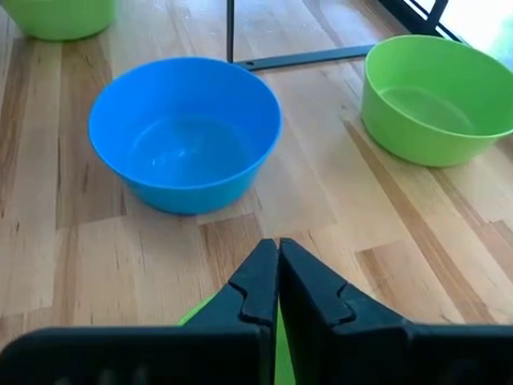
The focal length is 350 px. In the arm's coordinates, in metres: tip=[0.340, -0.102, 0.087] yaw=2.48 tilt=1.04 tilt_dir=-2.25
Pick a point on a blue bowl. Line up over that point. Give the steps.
Blue bowl: at (184, 119)
Where the gripper would land: (260, 344)
Gap right in the picture ≈ -0.059 m
Gap up in the picture ≈ 0.165 m
Picture right, in the arm's axes = (cos(yaw), sin(yaw)) = (cos(2.48), sin(2.48)) = (-0.789, 0.614)
Picture up, in the arm's axes = (-sin(yaw), cos(yaw)) = (-0.614, -0.789)
Move = gap right × picture right + gap up × picture up = -0.059 × (-0.789, 0.614) + 0.165 × (-0.614, -0.789) = (-0.055, -0.166) m
New position = tip + move = (0.340, -0.102) + (-0.055, -0.166) = (0.285, -0.268) m
Distance to move = √((-0.055)² + (-0.166)²) = 0.175 m
Lined up to begin with (within 0.02 m)? 0.175 ≥ 0.02, so no
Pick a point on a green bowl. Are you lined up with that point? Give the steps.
Green bowl: at (446, 101)
Where the gripper would land: (260, 344)
Gap right in the picture ≈ 0.169 m
Gap up in the picture ≈ 0.203 m
Picture right, in the arm's axes = (cos(yaw), sin(yaw)) = (cos(2.48), sin(2.48)) = (-0.789, 0.614)
Picture up, in the arm's axes = (-sin(yaw), cos(yaw)) = (-0.614, -0.789)
Move = gap right × picture right + gap up × picture up = 0.169 × (-0.789, 0.614) + 0.203 × (-0.614, -0.789) = (-0.258, -0.056) m
New position = tip + move = (0.340, -0.102) + (-0.258, -0.056) = (0.082, -0.158) m
Distance to move = √((-0.258)² + (-0.056)²) = 0.264 m
Lined up (within 0.02 m)? 0.264 ≥ 0.02, so no
